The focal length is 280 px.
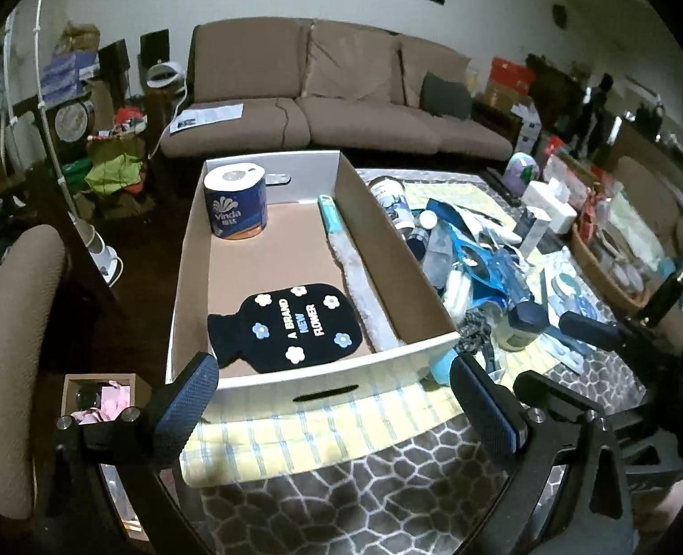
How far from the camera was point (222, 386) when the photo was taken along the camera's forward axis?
0.596 feet

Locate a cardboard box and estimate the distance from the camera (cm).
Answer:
(317, 382), 21.4 cm

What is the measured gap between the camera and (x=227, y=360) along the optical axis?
0.287 metres

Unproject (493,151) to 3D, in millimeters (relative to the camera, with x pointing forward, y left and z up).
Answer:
(1303, -883, 719)

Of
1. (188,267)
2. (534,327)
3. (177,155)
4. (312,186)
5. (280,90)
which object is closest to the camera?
(188,267)

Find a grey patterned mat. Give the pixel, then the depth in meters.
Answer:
(359, 503), 0.214 meters

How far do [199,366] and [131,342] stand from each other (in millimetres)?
876

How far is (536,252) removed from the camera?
55.6 centimetres

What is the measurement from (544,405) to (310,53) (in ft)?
5.463

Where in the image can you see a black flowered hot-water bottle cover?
(287, 327)

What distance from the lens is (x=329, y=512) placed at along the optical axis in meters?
0.204

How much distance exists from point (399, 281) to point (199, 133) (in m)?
0.960

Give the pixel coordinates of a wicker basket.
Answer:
(603,278)

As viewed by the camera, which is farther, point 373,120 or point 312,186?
point 373,120

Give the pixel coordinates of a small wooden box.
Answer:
[97,391]

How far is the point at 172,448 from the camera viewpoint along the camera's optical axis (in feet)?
0.215

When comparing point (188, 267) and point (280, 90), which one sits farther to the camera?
point (280, 90)

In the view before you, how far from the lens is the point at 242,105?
3.371 ft

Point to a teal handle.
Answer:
[330, 215]

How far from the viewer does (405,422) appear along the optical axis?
0.922 feet

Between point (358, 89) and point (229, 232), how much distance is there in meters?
1.337

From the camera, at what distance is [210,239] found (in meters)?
0.434

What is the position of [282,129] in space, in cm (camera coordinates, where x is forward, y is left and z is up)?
(95.1, 22.8, 57.6)
